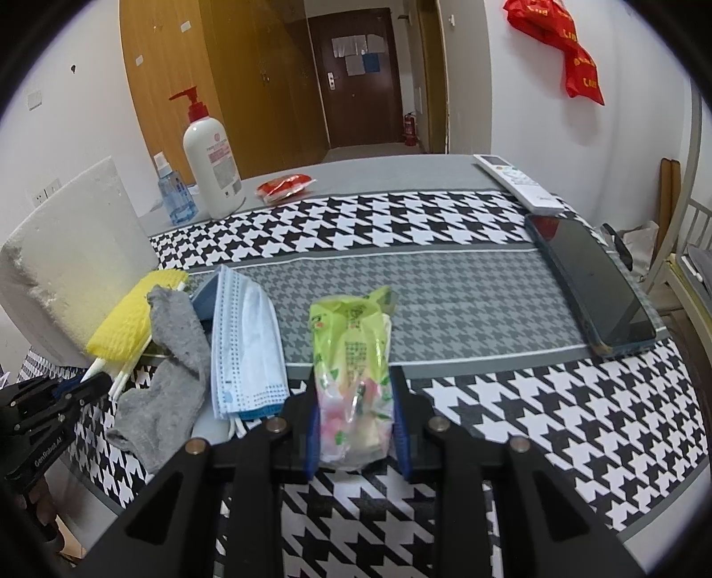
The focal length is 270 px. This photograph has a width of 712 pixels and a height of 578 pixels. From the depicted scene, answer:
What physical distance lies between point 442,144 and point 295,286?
8.782ft

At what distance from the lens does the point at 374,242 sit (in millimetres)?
237

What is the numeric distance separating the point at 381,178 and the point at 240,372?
0.31 meters

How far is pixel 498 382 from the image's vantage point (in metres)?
0.13

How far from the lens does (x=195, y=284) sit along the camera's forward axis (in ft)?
0.77

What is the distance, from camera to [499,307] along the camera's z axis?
166 millimetres

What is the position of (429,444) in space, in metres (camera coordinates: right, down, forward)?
(0.022, 0.043, 0.072)

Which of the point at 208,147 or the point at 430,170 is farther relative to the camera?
the point at 430,170

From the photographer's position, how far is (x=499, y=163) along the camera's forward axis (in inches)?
12.69

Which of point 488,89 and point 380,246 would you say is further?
point 488,89

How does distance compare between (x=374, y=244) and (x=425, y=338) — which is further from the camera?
(x=374, y=244)

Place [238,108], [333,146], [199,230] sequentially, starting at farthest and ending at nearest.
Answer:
[333,146] → [238,108] → [199,230]

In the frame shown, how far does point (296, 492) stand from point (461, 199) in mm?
311

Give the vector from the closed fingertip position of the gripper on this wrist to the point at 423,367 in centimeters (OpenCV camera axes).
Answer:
(3.6, -0.1, 1.6)

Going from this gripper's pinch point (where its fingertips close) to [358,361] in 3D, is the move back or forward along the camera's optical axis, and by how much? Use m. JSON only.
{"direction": "back", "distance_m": 0.020}

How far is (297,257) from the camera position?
0.24 meters

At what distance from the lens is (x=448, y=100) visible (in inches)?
55.30

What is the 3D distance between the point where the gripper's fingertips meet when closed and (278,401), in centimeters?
4.4

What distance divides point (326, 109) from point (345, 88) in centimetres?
39.1

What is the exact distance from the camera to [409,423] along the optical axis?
0.08 meters

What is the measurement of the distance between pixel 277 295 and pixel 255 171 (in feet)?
5.10

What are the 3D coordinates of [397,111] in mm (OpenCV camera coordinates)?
(539, -2503, 2910)

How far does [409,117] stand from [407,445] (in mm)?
3722

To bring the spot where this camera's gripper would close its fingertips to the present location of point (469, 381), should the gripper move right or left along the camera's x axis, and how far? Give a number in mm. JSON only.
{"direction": "right", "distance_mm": 60}

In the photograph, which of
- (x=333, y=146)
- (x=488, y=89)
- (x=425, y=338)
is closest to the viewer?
(x=425, y=338)

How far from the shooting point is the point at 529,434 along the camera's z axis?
10.6 cm

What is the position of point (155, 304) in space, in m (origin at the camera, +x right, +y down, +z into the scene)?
(-0.133, 0.001, 0.145)
